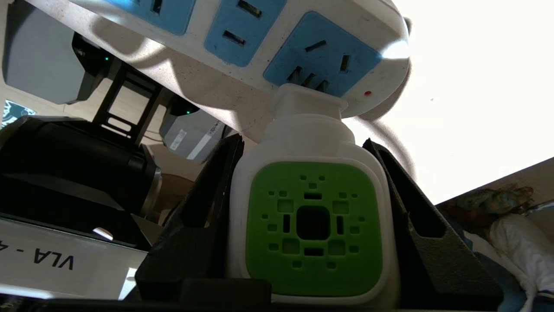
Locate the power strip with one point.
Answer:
[242,65]

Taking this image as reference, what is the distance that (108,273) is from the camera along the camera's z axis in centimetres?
29.3

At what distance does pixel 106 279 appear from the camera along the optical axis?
290 mm

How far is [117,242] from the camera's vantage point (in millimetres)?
309

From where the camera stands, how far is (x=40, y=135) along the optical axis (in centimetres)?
34.4

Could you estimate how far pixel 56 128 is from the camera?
0.36 meters

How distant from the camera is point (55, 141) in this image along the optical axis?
354mm

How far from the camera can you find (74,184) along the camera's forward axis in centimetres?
34.6

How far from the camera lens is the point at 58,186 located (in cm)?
32.5
